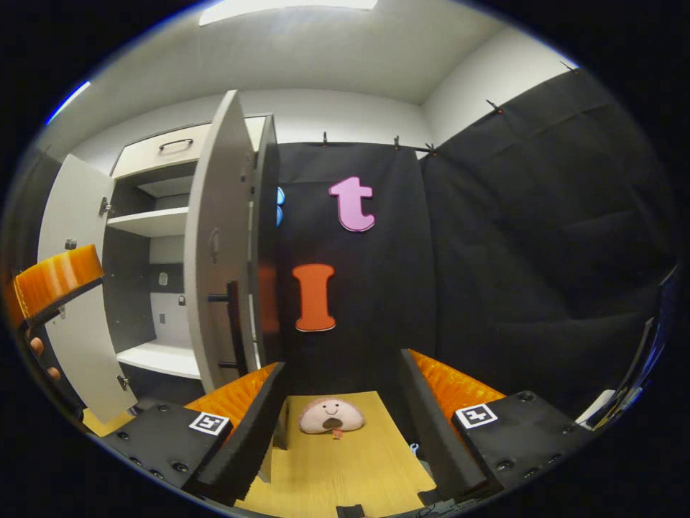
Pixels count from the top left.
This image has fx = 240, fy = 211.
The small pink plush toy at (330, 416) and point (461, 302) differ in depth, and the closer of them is the small pink plush toy at (330, 416).
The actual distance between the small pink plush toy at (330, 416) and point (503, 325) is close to 807 millimeters.
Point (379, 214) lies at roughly 1110 millimeters from the camera.
